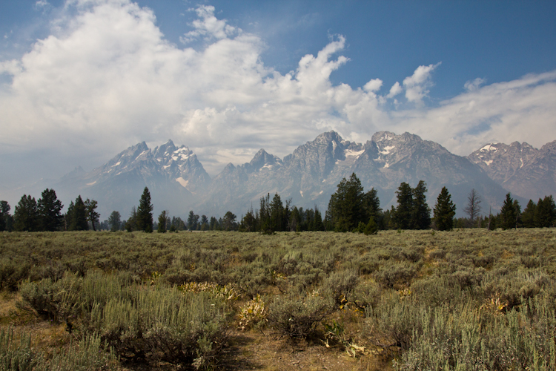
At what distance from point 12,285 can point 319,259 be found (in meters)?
9.60

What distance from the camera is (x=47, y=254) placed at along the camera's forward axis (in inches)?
417

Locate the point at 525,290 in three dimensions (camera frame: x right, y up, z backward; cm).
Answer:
(480, -203, -475)

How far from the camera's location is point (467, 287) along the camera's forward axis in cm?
589

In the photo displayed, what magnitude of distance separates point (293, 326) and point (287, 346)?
0.34 m

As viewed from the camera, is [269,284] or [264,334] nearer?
[264,334]

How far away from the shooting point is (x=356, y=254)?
1142cm

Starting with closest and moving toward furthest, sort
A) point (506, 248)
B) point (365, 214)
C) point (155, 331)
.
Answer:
point (155, 331) → point (506, 248) → point (365, 214)

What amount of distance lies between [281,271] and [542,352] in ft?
22.1

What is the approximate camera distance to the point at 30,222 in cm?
5356

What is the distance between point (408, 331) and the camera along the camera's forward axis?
3684 mm

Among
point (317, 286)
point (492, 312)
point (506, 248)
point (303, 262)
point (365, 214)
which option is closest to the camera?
point (492, 312)

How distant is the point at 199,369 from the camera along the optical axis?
360 cm

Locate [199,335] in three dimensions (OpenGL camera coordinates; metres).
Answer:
(-1.15, -2.21, -3.61)

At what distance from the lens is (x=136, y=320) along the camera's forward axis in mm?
3771

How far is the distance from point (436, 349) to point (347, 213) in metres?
47.5

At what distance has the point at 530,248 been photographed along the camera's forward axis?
1127 centimetres

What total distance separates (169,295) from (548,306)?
6.74 meters

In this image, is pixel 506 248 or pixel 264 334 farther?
pixel 506 248

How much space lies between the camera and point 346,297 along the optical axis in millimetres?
5887

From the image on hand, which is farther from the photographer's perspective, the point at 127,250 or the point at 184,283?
the point at 127,250

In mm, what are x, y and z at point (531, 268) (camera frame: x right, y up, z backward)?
(7657, -2493, -7395)

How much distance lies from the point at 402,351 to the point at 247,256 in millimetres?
8086
